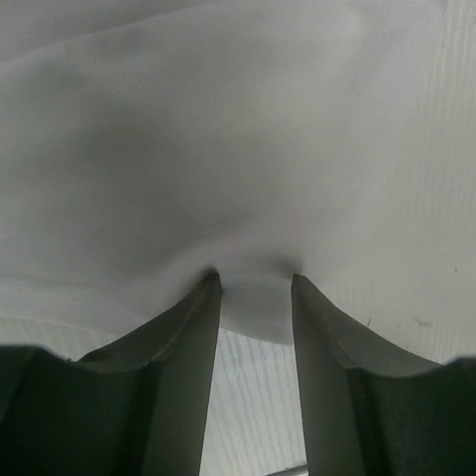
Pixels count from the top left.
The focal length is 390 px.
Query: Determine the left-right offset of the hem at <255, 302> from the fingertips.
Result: right 0.1 centimetres
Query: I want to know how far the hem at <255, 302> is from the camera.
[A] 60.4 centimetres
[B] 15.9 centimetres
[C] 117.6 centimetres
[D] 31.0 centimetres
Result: [B] 15.9 centimetres
